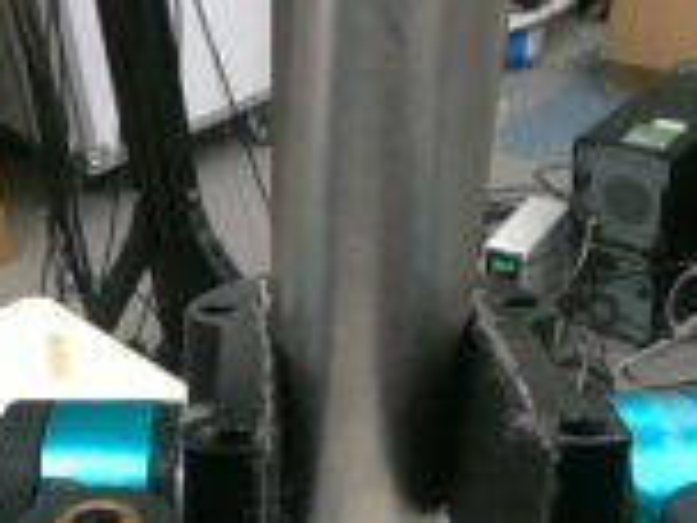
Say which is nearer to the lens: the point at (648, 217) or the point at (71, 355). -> The point at (71, 355).
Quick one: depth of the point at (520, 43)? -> 2.88 m.
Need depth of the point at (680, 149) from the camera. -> 1.57 m.
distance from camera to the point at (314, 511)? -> 0.10 m.
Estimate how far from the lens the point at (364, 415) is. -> 0.09 m.
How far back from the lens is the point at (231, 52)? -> 2.43 m.
